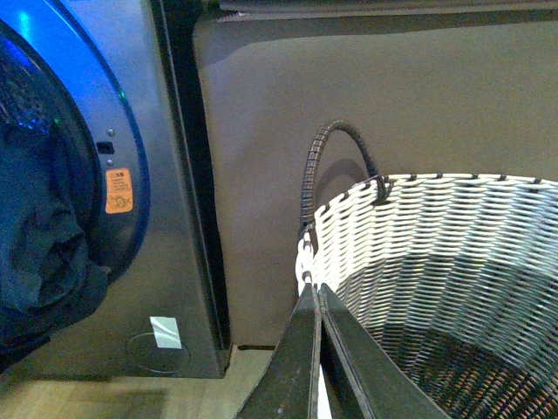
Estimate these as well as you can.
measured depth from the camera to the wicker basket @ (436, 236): 46.8 cm
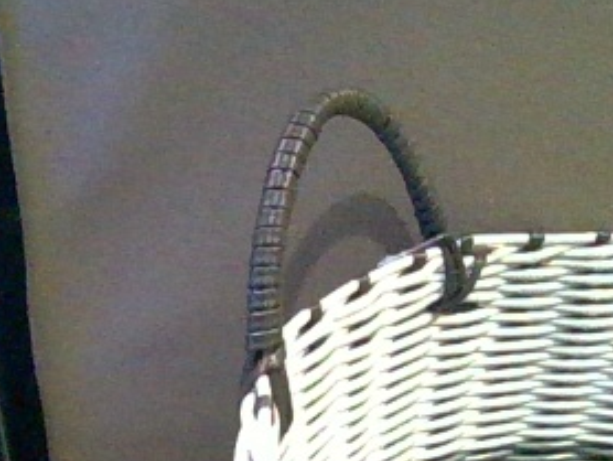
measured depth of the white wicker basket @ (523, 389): 46.5 cm
